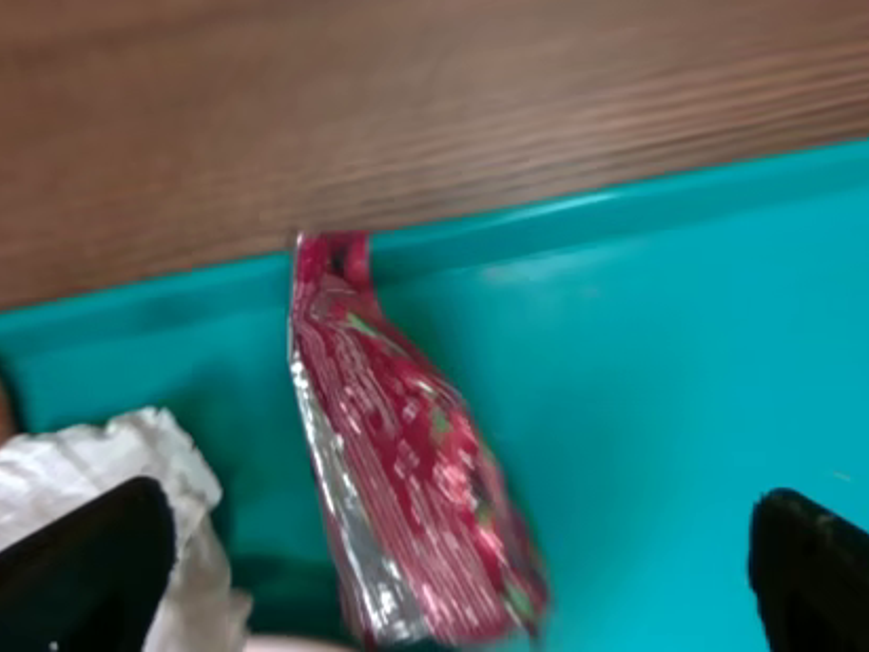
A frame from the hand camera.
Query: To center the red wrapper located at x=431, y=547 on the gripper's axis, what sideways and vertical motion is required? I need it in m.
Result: It's 0.008 m left and 0.081 m down in the gripper's frame.
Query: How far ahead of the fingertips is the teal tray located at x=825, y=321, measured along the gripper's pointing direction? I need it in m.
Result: Roughly 0.130 m ahead of the tips.
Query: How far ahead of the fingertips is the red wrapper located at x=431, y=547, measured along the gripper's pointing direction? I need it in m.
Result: Roughly 0.067 m ahead of the tips.
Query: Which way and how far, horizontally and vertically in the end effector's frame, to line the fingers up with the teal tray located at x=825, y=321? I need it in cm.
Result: The alignment correction needed for the teal tray located at x=825, y=321 in the gripper's own frame is 12.3 cm right and 4.4 cm down.
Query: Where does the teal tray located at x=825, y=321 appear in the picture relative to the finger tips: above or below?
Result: In the picture, the teal tray located at x=825, y=321 is above the finger tips.
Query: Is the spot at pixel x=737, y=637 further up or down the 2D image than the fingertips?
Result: The spot at pixel x=737, y=637 is further down in the 2D image.
